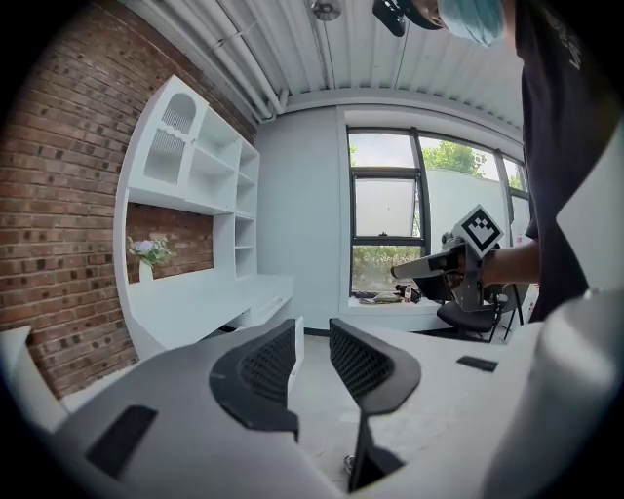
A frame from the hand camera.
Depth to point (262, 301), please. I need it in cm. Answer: 75.3 cm.
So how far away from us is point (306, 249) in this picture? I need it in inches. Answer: 60.6 in.
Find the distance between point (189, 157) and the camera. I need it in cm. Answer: 58.0 cm.
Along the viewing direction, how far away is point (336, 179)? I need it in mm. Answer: 1477 mm.
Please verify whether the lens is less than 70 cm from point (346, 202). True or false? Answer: False.
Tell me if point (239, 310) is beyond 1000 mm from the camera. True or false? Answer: False.
